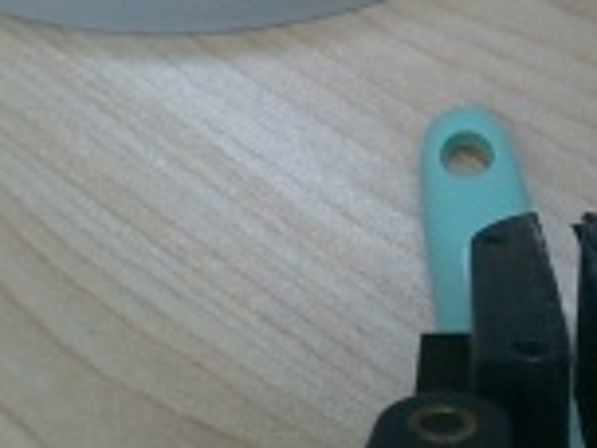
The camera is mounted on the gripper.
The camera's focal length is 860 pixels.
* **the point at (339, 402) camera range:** 5.0 in.
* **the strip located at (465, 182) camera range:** 5.1 in.
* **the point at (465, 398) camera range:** 2.8 in.
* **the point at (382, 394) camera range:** 5.0 in.
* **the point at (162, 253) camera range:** 5.6 in.
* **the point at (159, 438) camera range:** 5.2 in.
